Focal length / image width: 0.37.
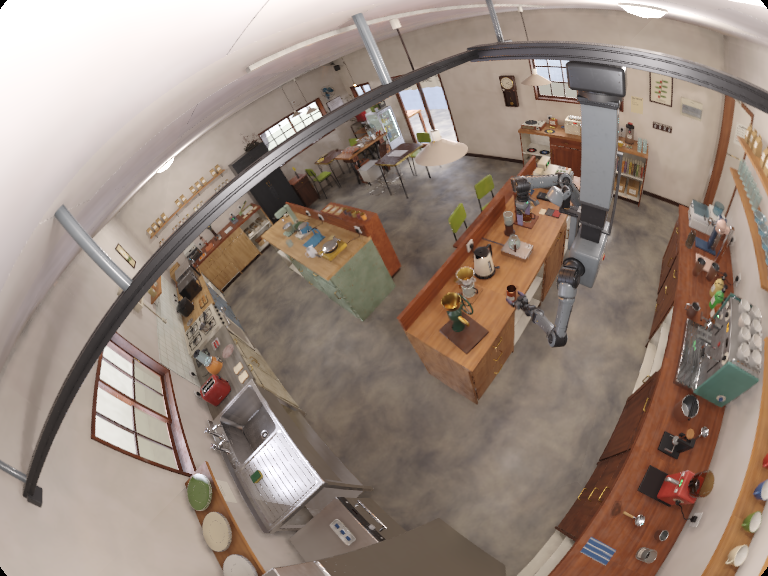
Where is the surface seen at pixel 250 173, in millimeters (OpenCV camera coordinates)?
(-295, -253, 550)

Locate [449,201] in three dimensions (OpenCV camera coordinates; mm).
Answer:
(1056, -1395, 4390)

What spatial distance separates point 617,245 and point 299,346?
168.63 inches

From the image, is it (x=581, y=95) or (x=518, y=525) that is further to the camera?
(x=518, y=525)

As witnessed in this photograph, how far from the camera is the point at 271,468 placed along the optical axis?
5.441 feet

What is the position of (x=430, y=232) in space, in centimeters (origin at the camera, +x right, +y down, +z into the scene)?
(67.4, -80.4, 405.7)

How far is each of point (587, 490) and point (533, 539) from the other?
582mm

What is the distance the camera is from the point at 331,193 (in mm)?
6194

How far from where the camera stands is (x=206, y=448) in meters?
1.698

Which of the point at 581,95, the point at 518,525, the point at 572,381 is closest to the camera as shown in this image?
the point at 581,95

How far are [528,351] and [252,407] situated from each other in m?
2.659

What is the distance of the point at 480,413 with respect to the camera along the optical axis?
226.5 cm

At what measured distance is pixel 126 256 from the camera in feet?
9.838

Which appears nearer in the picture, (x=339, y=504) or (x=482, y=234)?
(x=339, y=504)

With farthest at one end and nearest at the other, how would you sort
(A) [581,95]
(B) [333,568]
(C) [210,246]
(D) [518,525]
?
1. (C) [210,246]
2. (D) [518,525]
3. (A) [581,95]
4. (B) [333,568]

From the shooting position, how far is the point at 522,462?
184.4 cm

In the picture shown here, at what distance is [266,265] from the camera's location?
521.4cm

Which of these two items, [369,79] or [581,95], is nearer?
[581,95]

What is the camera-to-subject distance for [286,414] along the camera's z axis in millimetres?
2218

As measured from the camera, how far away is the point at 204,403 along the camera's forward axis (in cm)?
229.4

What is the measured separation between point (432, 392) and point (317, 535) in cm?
163.8

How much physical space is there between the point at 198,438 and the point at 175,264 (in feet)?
14.142

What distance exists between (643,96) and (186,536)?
585.8 cm
